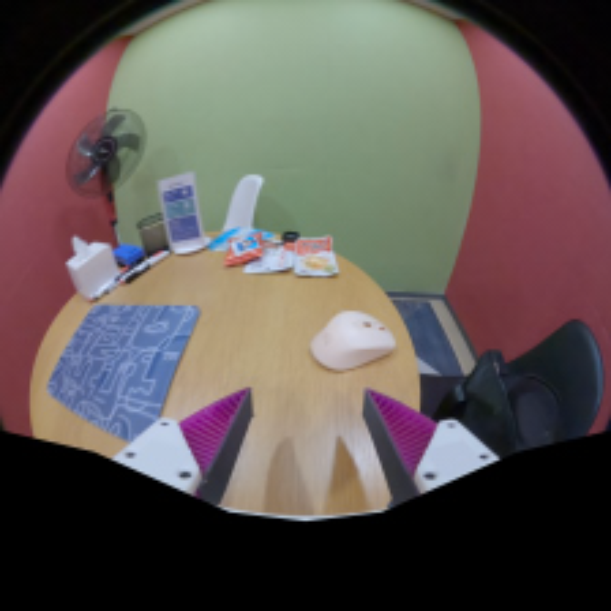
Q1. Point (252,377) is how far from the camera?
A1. About 0.278 meters

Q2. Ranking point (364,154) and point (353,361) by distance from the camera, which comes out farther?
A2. Point (364,154)

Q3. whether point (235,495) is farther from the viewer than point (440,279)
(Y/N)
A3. N

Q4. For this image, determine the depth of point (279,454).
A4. About 0.205 meters

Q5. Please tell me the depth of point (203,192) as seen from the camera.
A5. About 1.164 meters

